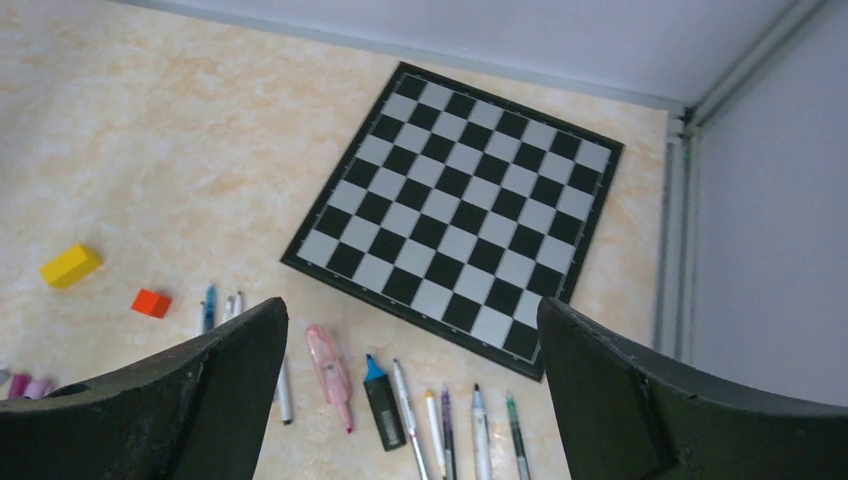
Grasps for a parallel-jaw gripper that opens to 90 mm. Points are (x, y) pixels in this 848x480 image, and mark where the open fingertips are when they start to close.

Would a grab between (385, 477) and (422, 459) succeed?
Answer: No

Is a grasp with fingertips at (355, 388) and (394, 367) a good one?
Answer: Yes

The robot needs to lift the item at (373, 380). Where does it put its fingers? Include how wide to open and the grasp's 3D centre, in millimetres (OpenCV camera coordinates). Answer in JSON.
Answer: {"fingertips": [[359, 408], [404, 393]], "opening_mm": 50, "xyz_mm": [-45, 168, 459]}

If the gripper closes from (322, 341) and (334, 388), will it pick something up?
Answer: No

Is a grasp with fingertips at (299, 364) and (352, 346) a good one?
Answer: Yes

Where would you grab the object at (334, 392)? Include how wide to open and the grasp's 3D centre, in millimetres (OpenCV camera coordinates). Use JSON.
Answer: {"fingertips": [[312, 388], [354, 370]], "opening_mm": 47, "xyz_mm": [-98, 147, 465]}

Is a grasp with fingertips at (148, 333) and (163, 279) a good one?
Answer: Yes

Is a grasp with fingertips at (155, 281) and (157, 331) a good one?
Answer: Yes

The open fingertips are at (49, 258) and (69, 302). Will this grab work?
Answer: Yes

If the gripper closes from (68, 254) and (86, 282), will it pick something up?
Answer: Yes

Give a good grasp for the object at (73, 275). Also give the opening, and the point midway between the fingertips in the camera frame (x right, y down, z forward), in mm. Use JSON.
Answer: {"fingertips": [[71, 243], [106, 275]], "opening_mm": 66, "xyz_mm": [-401, 20, 511]}

